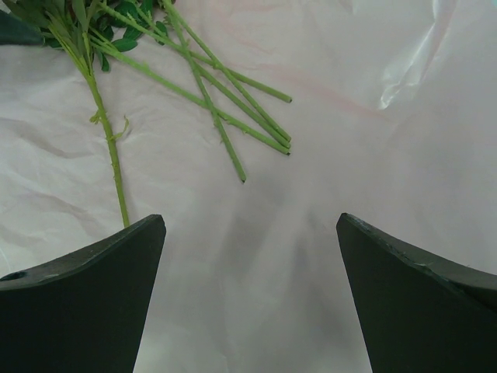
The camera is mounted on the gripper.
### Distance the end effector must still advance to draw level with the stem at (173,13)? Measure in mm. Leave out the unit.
289

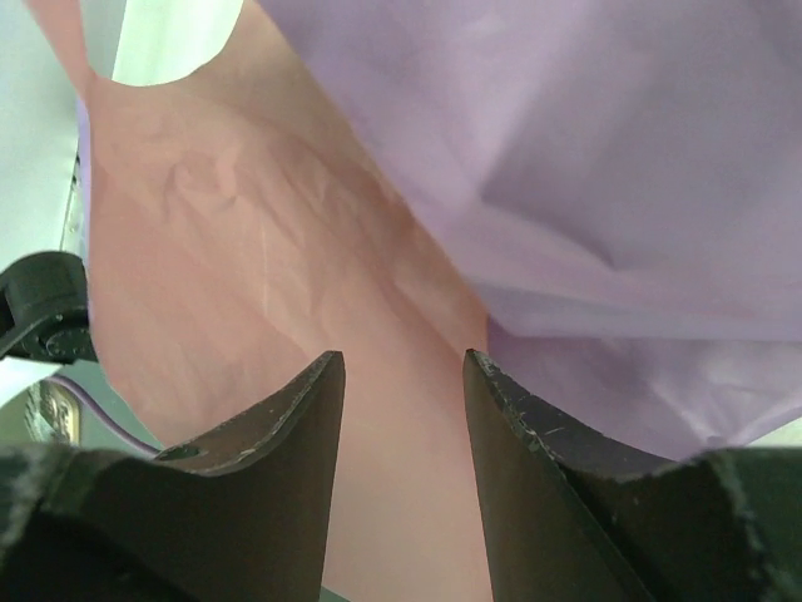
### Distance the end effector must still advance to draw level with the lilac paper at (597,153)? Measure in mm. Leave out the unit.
128

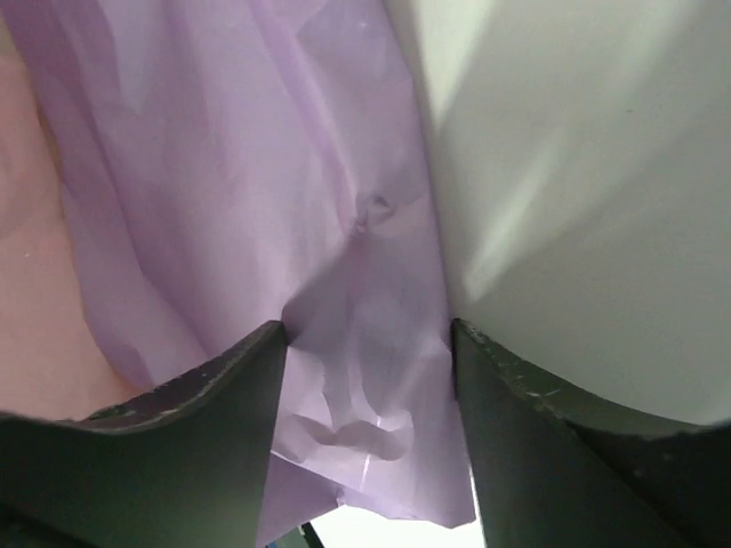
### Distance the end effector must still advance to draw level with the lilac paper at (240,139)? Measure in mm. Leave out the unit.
49

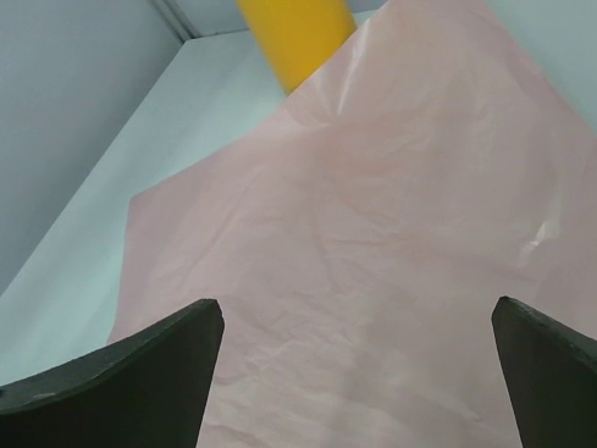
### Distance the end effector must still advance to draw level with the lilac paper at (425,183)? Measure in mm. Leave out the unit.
267

